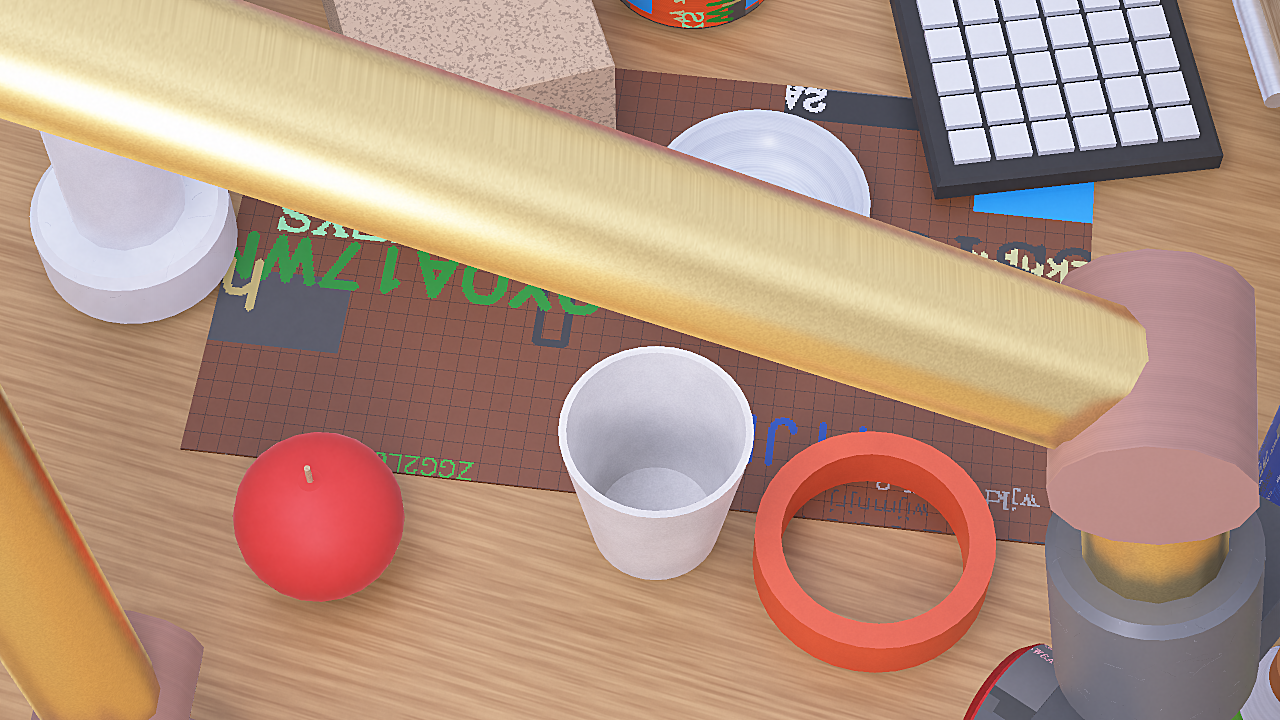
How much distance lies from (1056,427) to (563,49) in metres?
0.482

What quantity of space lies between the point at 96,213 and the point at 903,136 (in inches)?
14.22

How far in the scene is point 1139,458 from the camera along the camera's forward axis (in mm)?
622

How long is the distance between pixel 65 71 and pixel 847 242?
188 mm

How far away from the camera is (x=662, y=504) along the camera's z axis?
103.9 cm

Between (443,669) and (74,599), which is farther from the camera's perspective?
(443,669)

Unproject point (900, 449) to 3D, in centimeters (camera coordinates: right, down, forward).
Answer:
(10.7, 3.7, 102.9)

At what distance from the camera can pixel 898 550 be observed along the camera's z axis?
1034 millimetres

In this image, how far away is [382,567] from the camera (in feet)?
3.276

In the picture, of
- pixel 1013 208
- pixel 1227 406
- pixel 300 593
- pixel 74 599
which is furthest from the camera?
pixel 1013 208

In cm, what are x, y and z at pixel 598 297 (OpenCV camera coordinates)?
(-1.0, -1.5, 58.3)

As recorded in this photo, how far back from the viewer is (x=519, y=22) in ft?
3.519

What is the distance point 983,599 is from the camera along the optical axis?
1.012 meters

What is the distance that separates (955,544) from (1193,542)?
362mm

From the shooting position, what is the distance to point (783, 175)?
1.120 meters

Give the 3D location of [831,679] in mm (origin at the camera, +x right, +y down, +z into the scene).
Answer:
(77, 128, 1005)

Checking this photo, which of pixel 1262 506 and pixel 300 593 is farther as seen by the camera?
pixel 300 593

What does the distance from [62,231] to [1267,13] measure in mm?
551

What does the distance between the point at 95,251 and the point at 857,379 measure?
53.8 centimetres

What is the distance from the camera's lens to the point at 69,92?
0.524m

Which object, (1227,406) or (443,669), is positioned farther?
(443,669)

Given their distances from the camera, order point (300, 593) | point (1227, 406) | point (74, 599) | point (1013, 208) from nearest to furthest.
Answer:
point (1227, 406), point (74, 599), point (300, 593), point (1013, 208)

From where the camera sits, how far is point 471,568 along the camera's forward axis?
3.379 ft
